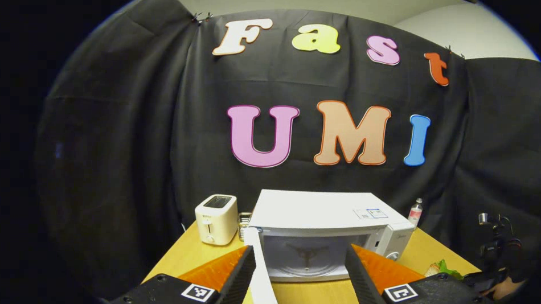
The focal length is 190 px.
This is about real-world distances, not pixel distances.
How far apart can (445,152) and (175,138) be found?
4.490 ft

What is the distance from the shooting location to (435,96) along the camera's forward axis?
0.644 metres

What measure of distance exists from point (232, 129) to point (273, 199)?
423 mm

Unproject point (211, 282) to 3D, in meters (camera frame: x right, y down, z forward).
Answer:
(-0.040, 0.084, 0.077)

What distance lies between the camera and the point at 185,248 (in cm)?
50.3

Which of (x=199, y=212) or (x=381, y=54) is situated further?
(x=381, y=54)

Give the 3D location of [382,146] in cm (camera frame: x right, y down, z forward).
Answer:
(49.7, -4.1, 70.0)

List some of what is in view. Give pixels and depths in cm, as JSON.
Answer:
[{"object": "white microwave", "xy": [324, 216], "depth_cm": 36.8}, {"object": "white toaster", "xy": [215, 220], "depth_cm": 53.4}]

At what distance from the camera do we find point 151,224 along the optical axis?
63.7cm

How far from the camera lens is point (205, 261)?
0.452 meters

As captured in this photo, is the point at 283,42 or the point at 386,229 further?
the point at 283,42

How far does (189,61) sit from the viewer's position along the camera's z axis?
733 mm

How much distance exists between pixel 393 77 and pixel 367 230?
2.650ft

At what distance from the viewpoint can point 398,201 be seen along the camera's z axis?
699mm

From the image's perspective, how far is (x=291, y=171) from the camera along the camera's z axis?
75.5cm

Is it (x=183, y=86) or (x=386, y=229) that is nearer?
(x=386, y=229)

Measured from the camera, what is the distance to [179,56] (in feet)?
2.254

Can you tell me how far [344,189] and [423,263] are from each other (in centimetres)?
50.6
